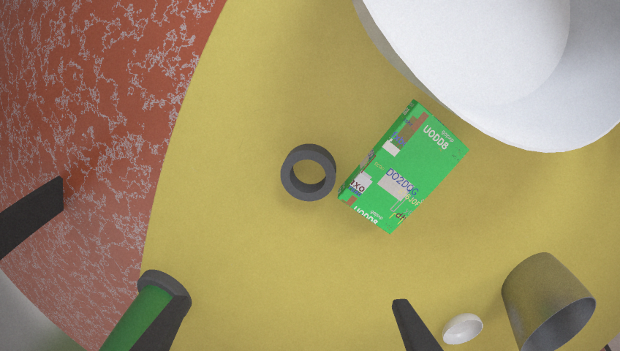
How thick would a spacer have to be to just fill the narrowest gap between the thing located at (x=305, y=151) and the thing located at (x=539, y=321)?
10.4 in
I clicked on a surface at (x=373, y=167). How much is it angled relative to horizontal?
0°
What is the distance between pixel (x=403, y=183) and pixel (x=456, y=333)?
11.1 in
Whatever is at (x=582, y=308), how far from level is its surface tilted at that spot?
86°
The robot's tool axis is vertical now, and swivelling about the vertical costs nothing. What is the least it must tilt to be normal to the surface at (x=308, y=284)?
0°
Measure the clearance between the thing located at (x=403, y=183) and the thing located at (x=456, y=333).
7.4 in
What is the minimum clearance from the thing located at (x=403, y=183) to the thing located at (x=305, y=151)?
0.4 in
